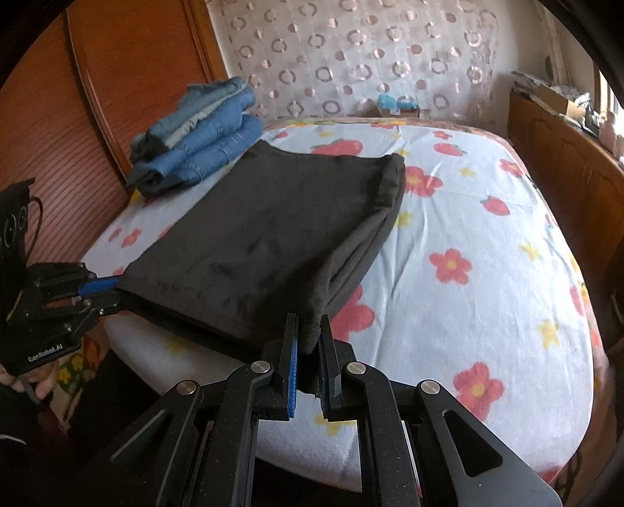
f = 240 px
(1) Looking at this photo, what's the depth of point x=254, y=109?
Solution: 192.1 centimetres
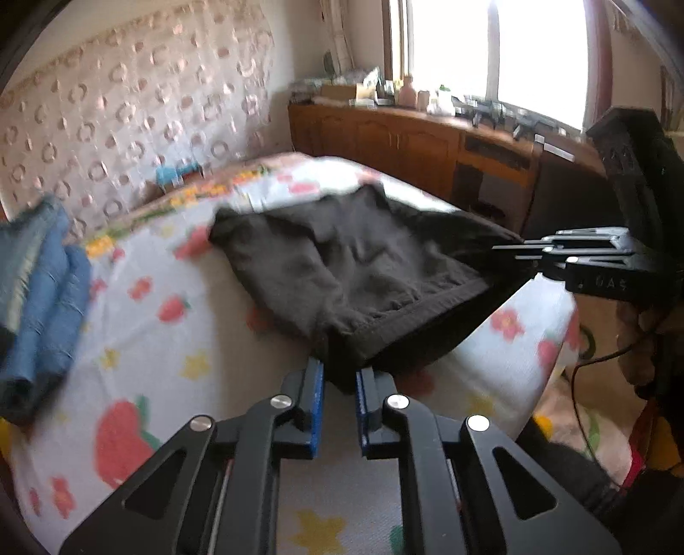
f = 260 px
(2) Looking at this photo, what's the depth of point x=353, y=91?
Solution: 134.5 centimetres
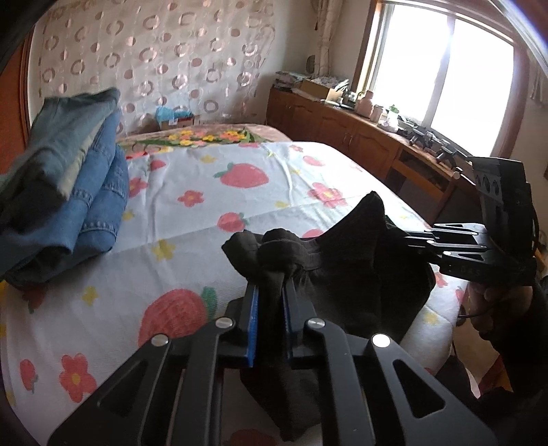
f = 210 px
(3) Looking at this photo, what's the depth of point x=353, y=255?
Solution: 18.0 centimetres
